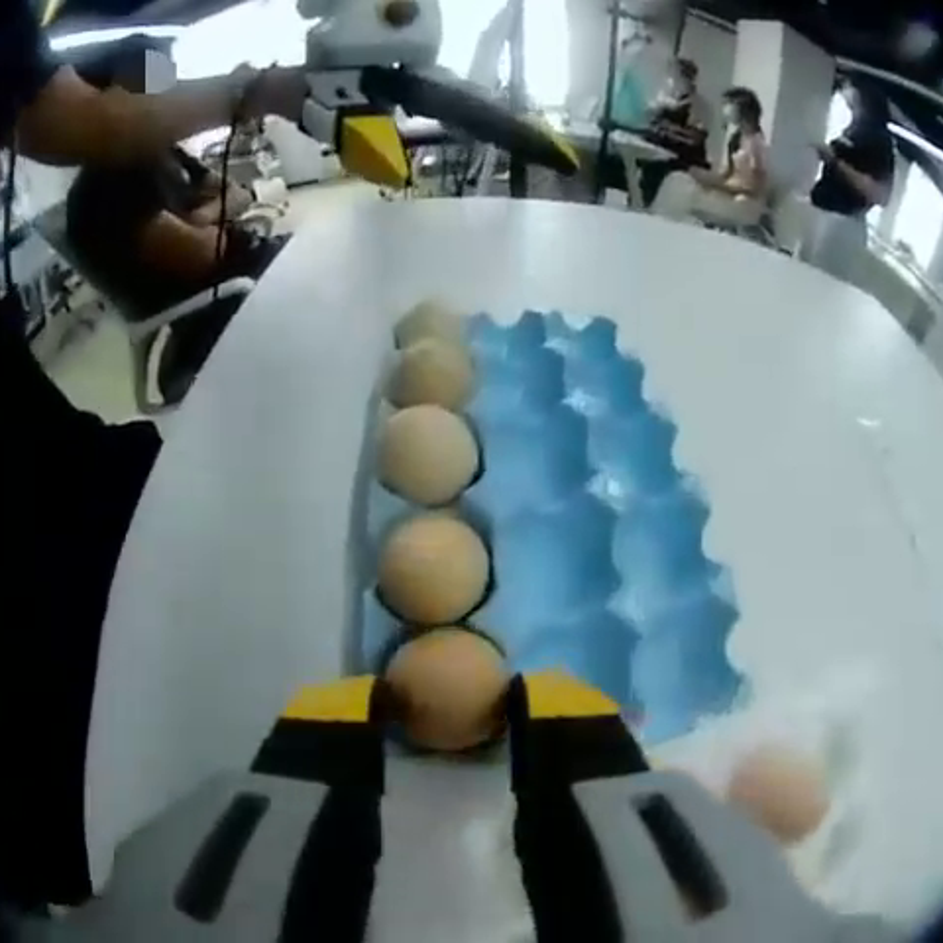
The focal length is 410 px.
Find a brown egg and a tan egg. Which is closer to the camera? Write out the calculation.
Brown egg: at (446, 676), depth ≈ 10.0 cm
Tan egg: at (433, 560), depth ≈ 12.8 cm
Depths: 10.0 < 12.8
Closer to the camera: brown egg
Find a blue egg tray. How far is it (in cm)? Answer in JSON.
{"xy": [608, 594], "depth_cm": 13.6}
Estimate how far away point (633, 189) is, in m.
1.536
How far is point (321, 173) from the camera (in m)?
3.264
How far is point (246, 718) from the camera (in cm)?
13.5
